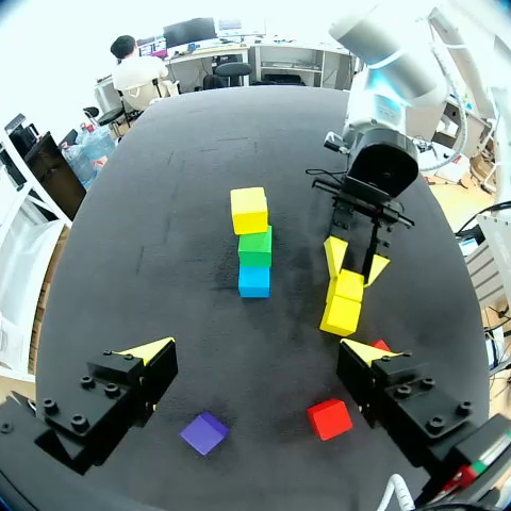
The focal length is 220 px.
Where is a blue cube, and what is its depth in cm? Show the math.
Position in the image: (253, 279)
Opposite edges: (238, 281), (269, 281)
Size in pixels = 269 - 238 = 31 px
Actual size ≈ 3.0 cm
Depth = focal length * actual size / size in pixels = 220 * 3.0 / 31 = 21.3 cm
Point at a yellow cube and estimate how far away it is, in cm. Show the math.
Position in the image: (249, 201)
Opposite edges: (247, 189), (251, 232)
Size in pixels = sqrt((251 - 247)^2 + (232 - 189)^2) = 43 px
Actual size ≈ 4.0 cm
Depth = focal length * actual size / size in pixels = 220 * 4.0 / 43 = 20.5 cm
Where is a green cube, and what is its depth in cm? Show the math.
Position in the image: (253, 245)
Opposite edges: (255, 233), (255, 266)
Size in pixels = 266 - 233 = 33 px
Actual size ≈ 3.2 cm
Depth = focal length * actual size / size in pixels = 220 * 3.2 / 33 = 21.3 cm
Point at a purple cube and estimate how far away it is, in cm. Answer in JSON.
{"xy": [207, 431], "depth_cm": 15.0}
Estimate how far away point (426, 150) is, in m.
1.353
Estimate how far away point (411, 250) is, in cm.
26.4
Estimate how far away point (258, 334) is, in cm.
22.2
